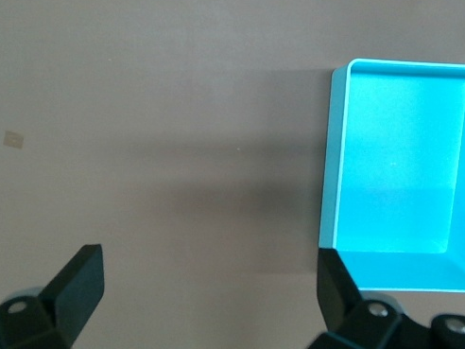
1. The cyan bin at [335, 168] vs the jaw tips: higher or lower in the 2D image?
Higher
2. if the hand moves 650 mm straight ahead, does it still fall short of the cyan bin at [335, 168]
No
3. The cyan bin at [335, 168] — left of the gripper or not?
No
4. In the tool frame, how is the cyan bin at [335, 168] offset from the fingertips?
Right by 153 mm, down by 46 mm and forward by 352 mm
